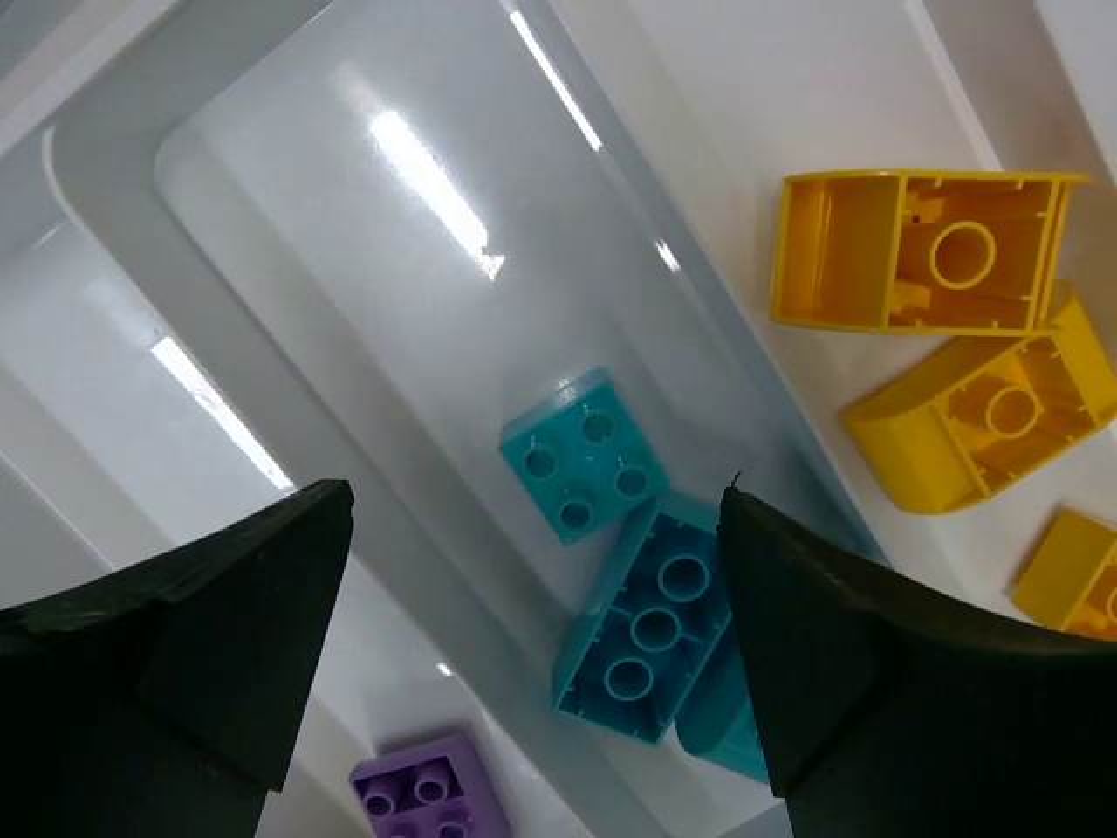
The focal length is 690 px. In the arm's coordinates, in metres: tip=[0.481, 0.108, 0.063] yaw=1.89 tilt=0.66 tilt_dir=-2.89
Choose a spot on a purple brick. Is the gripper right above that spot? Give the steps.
Purple brick: at (431, 789)
Where the gripper would land: (530, 478)
Error right in the image ~ -0.028 m
Error up in the image ~ -0.097 m
Image right, in the arm's axes = (cos(yaw), sin(yaw)) = (cos(1.89), sin(1.89)) = (-0.314, 0.949)
Image up, in the arm's axes = (-sin(yaw), cos(yaw)) = (-0.949, -0.314)
Move = error right * image right + error up * image up = -0.028 * (-0.314, 0.949) + (-0.097) * (-0.949, -0.314) = (0.101, 0.004) m
Goal = tip + move = (0.481, 0.108) + (0.101, 0.004) = (0.582, 0.112) m
Length of the move = sqrt(0.101**2 + 0.004**2) = 0.101 m
Lined up (within 0.02 m)? 0.101 >= 0.02, so no
